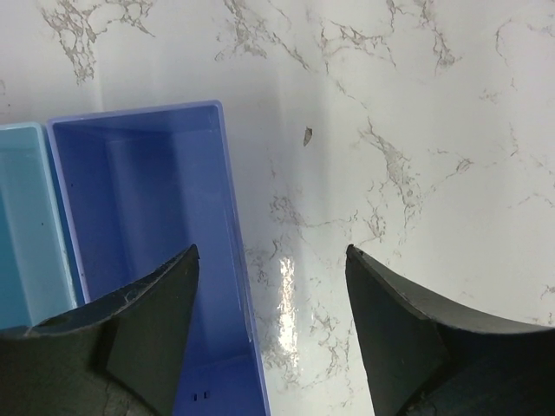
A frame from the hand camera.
Guess how far the spot at pixel (432, 388) is from the lens.
It's about 6.8 centimetres away.
So how far away from us is the spot at pixel (90, 242) in this picture?
I'd say 16.3 centimetres.
I want to know how far the spot at pixel (432, 388) is from the spot at pixel (90, 242).
Close to 15.5 centimetres.
Quick one: depth of the spot at pixel (361, 17)?
22.0 centimetres or so.
Give an estimate of the distance between the spot at pixel (305, 58) and the spot at pixel (361, 17).
Roughly 4.5 centimetres.
Say the depth of the spot at pixel (199, 37).
The spot at pixel (199, 37) sits about 21.5 centimetres away.
Guess how far the spot at pixel (310, 171) is from the lens.
I'd say 23.0 centimetres.
